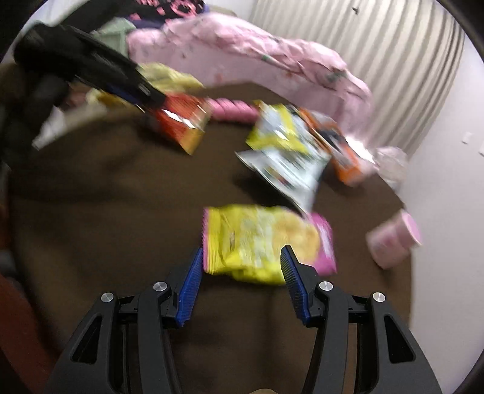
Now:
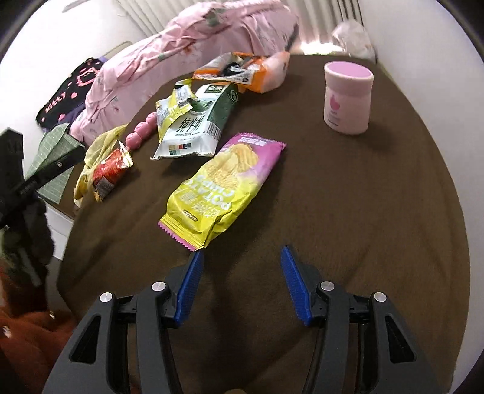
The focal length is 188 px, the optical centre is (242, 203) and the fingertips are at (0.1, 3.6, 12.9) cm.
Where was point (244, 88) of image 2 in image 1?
[334, 167]
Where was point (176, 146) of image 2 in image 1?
[276, 174]
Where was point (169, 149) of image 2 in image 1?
[265, 169]
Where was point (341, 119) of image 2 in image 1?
[384, 254]
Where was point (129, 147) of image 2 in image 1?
[210, 116]
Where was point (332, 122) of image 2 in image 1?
[376, 250]
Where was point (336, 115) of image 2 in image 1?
[384, 250]
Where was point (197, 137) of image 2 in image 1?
[301, 186]
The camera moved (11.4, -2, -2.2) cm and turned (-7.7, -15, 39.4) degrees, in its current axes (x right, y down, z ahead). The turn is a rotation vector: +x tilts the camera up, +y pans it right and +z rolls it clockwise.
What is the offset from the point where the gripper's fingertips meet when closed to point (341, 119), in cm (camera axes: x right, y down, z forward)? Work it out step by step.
Match in image 1: (384, 254)
Lens distortion: too large to triangulate
Depth by eye ≈ 15.2 cm
Right of the camera ≈ 9.7 cm
Down from the camera ≈ -8.2 cm
Offset = (right, down, depth) - fingertips = (9.7, -8.2, 15.2) - (0.1, 3.6, 12.9) = (9.6, -11.8, 2.3) cm
Between the fingers? no
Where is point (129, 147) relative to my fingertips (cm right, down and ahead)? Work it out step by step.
Match in image 1: (210, 116)
Lens distortion: too large to triangulate
Depth by eye ≈ 25.1 cm
Right of the camera ≈ -18.1 cm
Down from the camera ≈ -9.0 cm
Offset = (right, down, depth) - fingertips = (-18.1, -9.0, 25.1) - (0.1, 3.6, 12.9) = (-18.2, -12.6, 12.2) cm
Between the fingers? no
